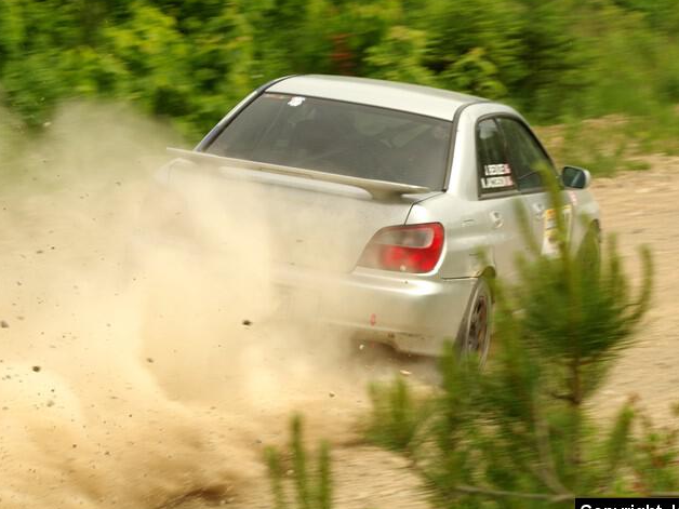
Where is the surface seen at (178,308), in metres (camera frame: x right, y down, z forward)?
(-0.77, 0.26, 11.74)

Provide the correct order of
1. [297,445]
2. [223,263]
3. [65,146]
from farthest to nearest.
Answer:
[65,146] > [223,263] > [297,445]

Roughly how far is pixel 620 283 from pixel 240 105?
25.5ft

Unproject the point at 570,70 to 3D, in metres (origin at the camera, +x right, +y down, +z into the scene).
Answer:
(2.82, -2.25, 29.94)

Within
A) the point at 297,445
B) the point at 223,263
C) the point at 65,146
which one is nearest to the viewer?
the point at 297,445

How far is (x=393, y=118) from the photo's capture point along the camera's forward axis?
1347 cm

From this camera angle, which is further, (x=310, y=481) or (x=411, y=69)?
(x=411, y=69)

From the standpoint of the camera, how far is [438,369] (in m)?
6.81

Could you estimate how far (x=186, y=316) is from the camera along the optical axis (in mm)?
11714

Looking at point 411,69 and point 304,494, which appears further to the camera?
point 411,69

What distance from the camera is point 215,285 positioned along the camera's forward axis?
1176 centimetres

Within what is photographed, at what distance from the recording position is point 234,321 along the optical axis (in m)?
11.7

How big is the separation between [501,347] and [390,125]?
6859mm

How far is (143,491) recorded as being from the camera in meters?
9.56

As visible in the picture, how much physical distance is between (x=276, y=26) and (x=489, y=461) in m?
18.3

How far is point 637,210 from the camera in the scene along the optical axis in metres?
23.2

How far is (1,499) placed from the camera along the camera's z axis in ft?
29.0

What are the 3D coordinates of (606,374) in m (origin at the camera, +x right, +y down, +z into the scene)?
(0.74, 0.33, 6.81)

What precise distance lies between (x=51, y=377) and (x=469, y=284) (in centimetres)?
260

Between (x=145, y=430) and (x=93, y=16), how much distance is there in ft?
44.8

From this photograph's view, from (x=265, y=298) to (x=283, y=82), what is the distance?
302 centimetres

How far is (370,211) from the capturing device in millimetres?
11814

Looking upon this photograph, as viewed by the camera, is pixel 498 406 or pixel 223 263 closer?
pixel 498 406
